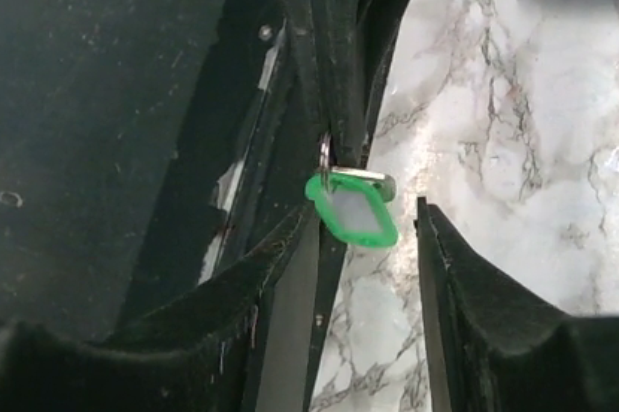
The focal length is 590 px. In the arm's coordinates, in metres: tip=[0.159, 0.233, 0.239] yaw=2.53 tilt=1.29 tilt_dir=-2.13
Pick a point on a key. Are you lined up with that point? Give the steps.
Key: pixel (351, 197)
Where the gripper would land if it went straight down: (390, 244)
Offset right in the image ≈ -0.008 m
Offset up in the image ≈ 0.010 m
Image right, in the arm's axes = (cos(yaw), sin(yaw)) = (cos(2.53), sin(2.53)) = (-0.819, 0.574)
Image up, in the arm's axes = (-sin(yaw), cos(yaw)) = (-0.574, -0.819)
Move = offset right * image right + offset up * image up = -0.008 * (-0.819, 0.574) + 0.010 * (-0.574, -0.819) = (0.001, -0.013) m
Goal = tip + move = (0.159, 0.233) + (0.001, -0.013) = (0.160, 0.220) m
Distance to move = sqrt(0.001^2 + (-0.013)^2) = 0.013 m
Lined up (within 0.02 m)? 0.013 < 0.02, so yes
